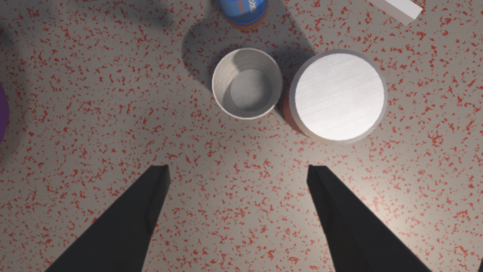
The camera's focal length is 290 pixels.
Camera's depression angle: 83°
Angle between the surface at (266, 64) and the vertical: 7°
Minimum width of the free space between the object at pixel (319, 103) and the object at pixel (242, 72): 4 millimetres
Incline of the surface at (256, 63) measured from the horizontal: 79°
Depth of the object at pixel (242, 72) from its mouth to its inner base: 57 millimetres
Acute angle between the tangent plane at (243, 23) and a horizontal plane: 90°
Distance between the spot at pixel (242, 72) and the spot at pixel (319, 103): 141 millimetres
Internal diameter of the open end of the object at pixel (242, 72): 62 millimetres
